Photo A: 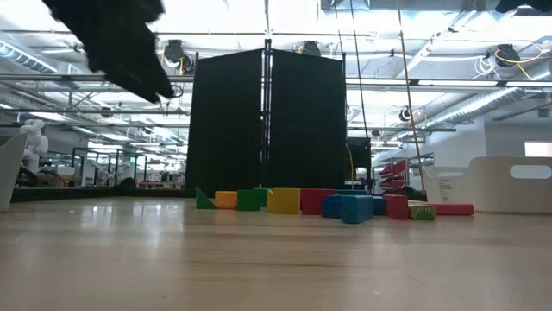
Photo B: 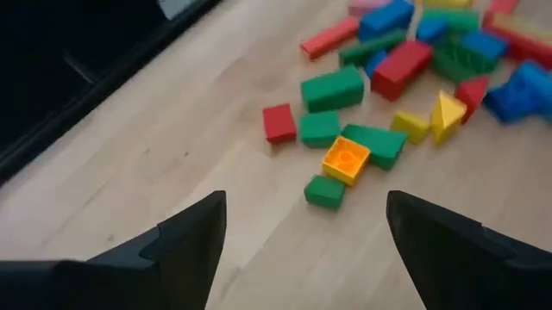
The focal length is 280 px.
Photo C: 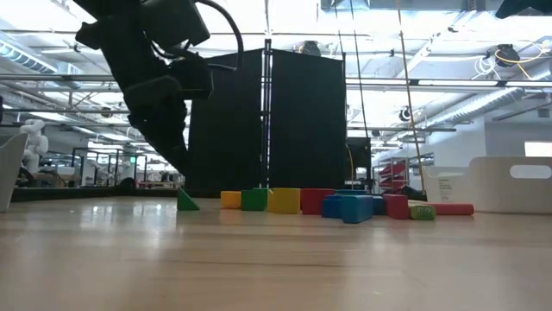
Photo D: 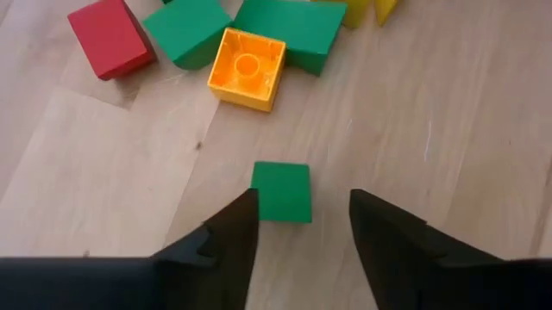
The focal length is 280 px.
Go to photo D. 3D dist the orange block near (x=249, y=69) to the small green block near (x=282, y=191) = 6.6 centimeters.
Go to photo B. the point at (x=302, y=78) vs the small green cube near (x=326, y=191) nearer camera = The small green cube near (x=326, y=191).
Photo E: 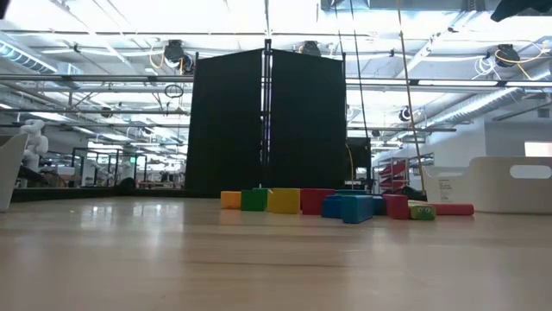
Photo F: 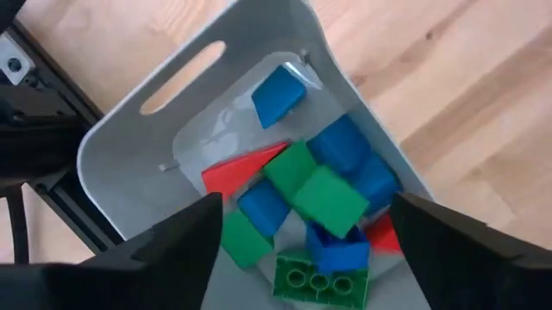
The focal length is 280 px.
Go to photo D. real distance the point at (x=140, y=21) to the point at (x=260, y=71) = 8.5 centimeters.
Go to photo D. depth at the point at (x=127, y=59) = 14.1 centimeters.
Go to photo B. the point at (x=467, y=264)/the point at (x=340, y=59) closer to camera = The point at (x=467, y=264).
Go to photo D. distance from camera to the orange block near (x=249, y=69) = 14.6 centimeters.
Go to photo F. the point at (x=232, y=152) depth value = 21.0 centimeters.
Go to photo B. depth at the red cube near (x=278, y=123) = 28.3 centimeters.
